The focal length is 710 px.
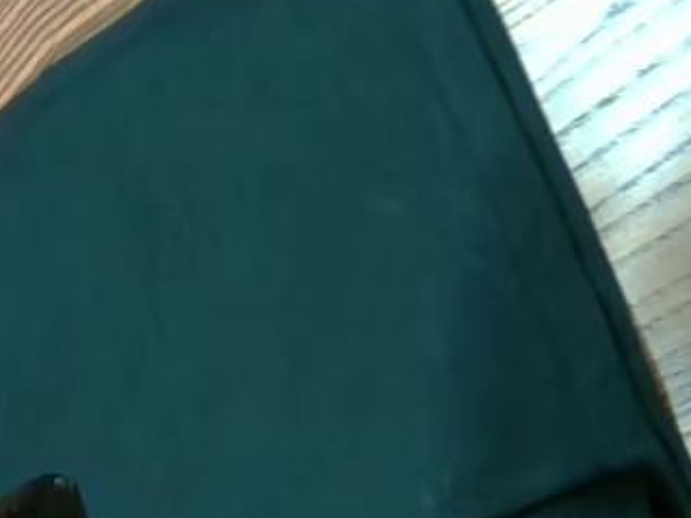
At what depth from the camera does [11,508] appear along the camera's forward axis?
0.084 meters

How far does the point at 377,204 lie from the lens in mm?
227

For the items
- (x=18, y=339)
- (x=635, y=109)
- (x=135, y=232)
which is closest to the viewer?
(x=635, y=109)

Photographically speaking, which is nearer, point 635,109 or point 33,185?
point 635,109

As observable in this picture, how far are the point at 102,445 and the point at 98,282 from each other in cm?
7.2

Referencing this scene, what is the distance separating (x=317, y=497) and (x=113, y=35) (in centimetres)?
18.0

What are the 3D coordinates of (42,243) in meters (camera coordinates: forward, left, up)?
(0.295, 0.121, 0.006)

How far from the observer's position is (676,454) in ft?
0.652

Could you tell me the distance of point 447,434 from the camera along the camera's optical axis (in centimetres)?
23.1

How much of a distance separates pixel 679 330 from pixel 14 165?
0.252m

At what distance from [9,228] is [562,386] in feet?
0.746

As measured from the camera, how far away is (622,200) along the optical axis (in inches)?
7.58

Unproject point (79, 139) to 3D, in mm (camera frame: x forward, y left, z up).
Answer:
(271, 98, 44)

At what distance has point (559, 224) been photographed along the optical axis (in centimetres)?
20.1

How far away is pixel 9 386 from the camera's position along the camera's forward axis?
325 millimetres

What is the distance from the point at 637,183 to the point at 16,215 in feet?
0.785

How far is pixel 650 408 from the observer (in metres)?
0.199

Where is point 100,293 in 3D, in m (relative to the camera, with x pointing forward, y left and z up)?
(0.288, 0.096, -0.014)

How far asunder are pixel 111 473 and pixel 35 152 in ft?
0.446

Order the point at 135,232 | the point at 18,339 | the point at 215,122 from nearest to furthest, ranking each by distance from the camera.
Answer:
the point at 215,122
the point at 135,232
the point at 18,339

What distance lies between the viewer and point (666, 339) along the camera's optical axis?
0.194m

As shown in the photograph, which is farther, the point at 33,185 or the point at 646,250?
the point at 33,185

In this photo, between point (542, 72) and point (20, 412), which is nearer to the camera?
point (542, 72)
